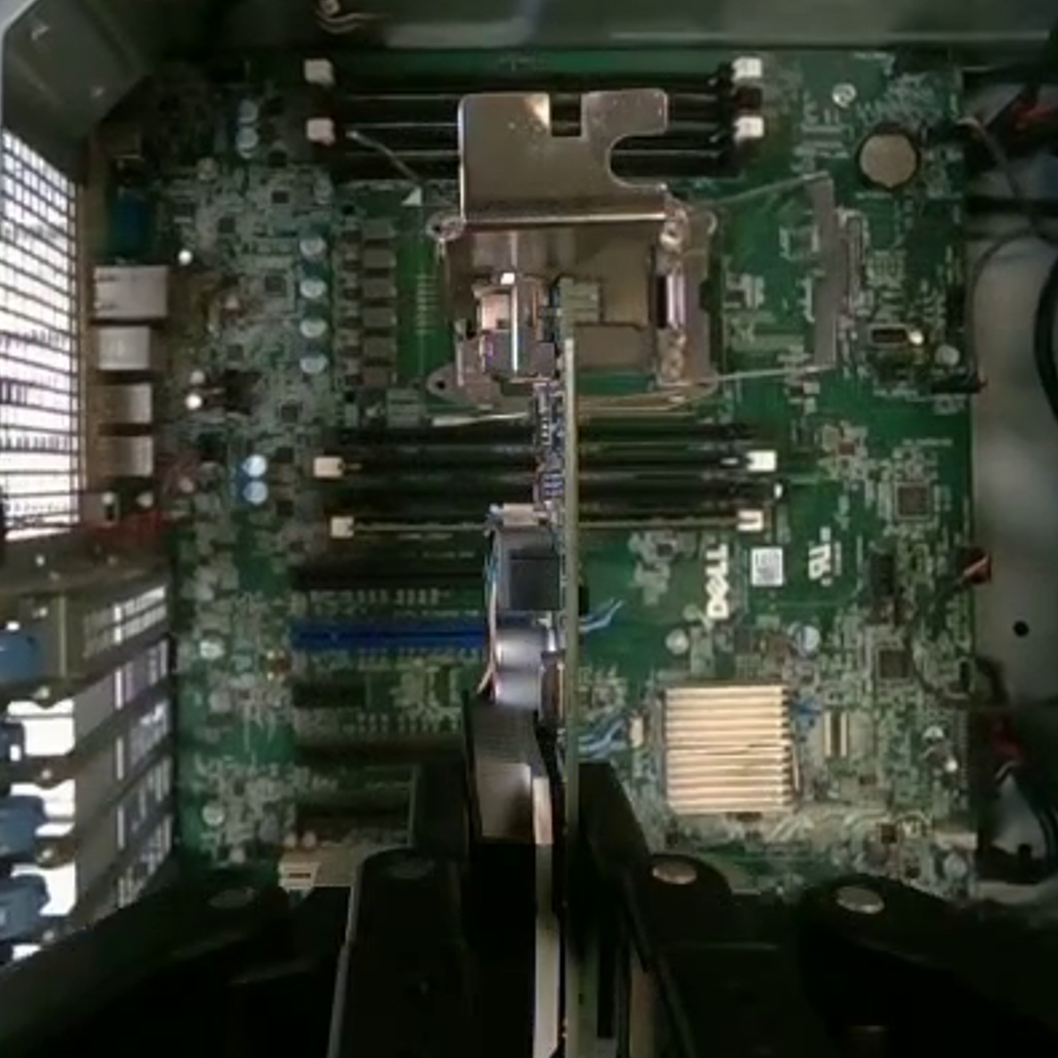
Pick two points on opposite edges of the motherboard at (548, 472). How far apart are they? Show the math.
Actual size ≈ 28.3 cm
Opposite edges: (159, 472), (968, 472)
Size in pixels = 968 − 159 = 809 px
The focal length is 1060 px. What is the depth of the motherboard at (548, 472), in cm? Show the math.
Distance = focal length × actual size ÷ size in pixels = 1060 × 28.3 ÷ 809 = 37.1 cm
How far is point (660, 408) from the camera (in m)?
0.37
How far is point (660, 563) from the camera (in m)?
0.37
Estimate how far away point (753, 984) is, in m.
0.08
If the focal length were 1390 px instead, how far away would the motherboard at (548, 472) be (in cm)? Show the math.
Distance = focal length × actual size ÷ size in pixels = 1390 × 28.3 ÷ 809 = 48.6 cm
